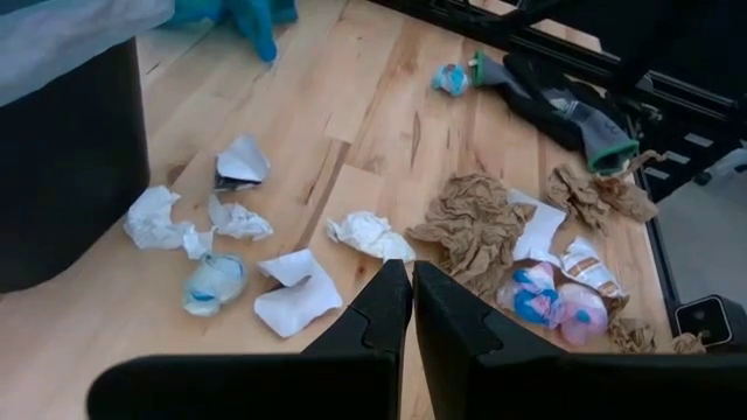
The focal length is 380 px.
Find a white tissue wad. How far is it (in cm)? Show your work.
Pixel: (288, 307)
Endpoints: (254, 311), (323, 270)
Apparent size = √((323 − 254)² + (311 − 270)²) = 80 px
Real size ≈ 6.1 cm
Distance from the camera = focal length × real size ÷ apparent size = 380 × 6.1 ÷ 80 = 29.0 cm
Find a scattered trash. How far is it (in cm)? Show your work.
Pixel: (214, 286)
Endpoints: (194, 314), (234, 255)
Apparent size = √((234 − 194)² + (314 − 255)²) = 71 px
Real size ≈ 4.7 cm
Distance from the camera = focal length × real size ÷ apparent size = 380 × 4.7 ÷ 71 = 25.2 cm
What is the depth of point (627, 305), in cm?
38.0
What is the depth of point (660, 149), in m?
0.694
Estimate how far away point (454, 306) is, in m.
0.076
